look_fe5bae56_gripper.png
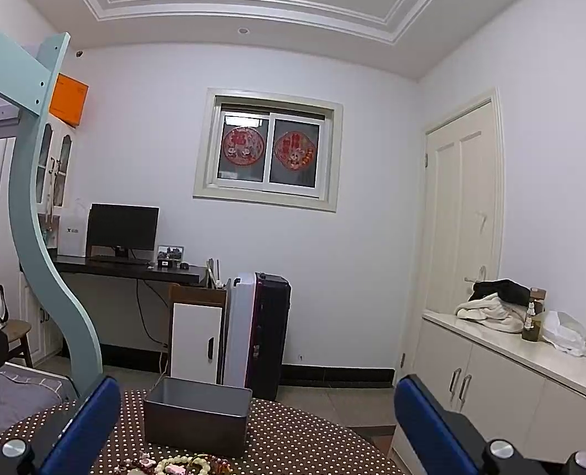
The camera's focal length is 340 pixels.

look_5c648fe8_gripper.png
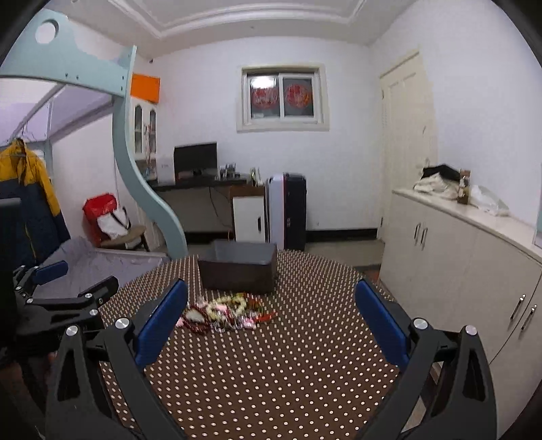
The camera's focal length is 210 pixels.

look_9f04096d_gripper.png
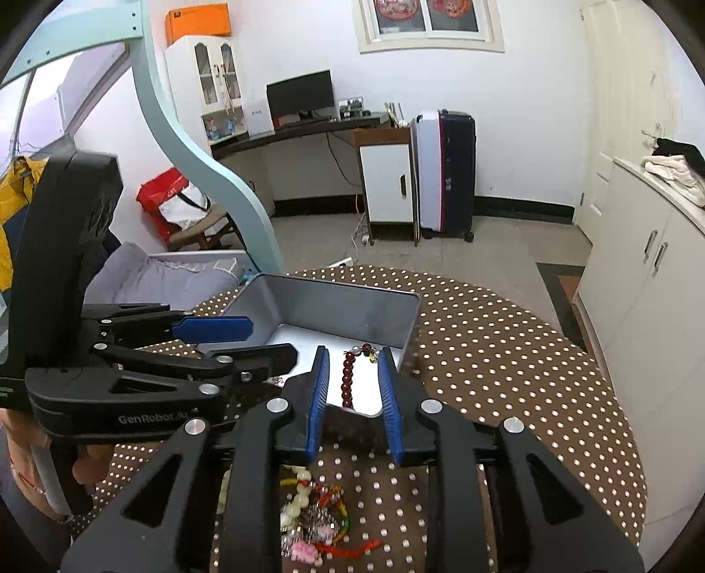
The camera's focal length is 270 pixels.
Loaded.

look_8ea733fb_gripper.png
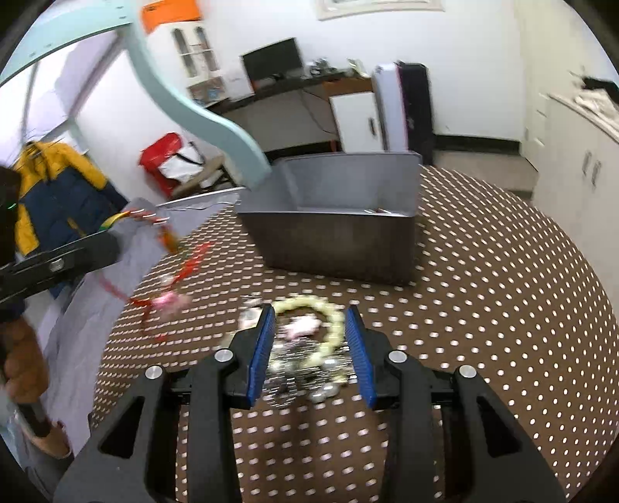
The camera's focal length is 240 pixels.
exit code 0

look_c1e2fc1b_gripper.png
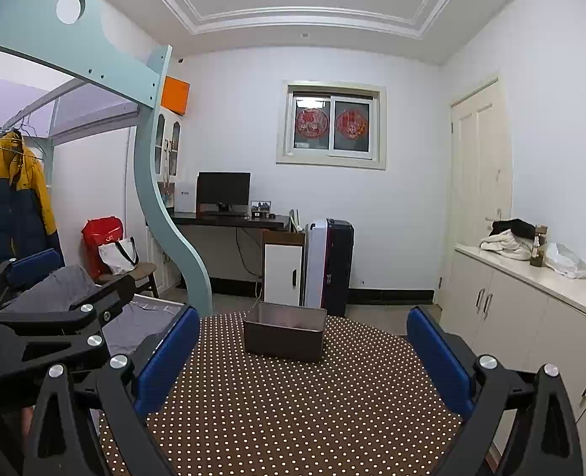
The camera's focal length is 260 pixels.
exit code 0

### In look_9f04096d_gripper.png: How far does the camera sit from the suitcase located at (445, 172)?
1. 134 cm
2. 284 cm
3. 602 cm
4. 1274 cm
1.

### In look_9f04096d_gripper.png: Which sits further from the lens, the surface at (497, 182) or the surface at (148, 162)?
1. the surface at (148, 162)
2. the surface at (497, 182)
2.

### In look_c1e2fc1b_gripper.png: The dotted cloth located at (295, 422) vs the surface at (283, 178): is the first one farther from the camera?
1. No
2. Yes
1.

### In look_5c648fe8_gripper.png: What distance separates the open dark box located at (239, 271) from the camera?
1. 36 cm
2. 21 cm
1.

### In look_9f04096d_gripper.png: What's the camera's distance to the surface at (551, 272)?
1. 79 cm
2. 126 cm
2.

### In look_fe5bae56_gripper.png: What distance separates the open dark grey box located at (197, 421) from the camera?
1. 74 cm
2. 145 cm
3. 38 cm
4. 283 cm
3.

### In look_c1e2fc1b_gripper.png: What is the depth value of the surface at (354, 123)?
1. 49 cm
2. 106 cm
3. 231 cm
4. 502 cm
3.

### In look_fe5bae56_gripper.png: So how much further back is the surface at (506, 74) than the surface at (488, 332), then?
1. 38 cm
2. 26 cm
1.

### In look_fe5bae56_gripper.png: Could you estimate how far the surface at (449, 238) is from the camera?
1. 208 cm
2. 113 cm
1.

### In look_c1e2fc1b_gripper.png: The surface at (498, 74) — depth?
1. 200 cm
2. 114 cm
2.

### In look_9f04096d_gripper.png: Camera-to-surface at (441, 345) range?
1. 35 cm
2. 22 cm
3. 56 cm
2.

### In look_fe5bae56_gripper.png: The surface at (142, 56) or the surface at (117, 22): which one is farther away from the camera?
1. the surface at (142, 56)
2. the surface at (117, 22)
1.

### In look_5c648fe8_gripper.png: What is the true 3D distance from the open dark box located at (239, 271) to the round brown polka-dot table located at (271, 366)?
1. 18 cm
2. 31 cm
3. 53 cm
1.

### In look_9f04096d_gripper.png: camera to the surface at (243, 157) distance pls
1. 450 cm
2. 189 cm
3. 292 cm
2.

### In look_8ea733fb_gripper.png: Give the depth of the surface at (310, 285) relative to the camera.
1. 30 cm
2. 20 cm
2.

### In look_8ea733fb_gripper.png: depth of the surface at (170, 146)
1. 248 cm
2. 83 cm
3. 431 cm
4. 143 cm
4.

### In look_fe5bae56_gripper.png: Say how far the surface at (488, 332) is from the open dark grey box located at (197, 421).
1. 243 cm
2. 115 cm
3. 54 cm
2.

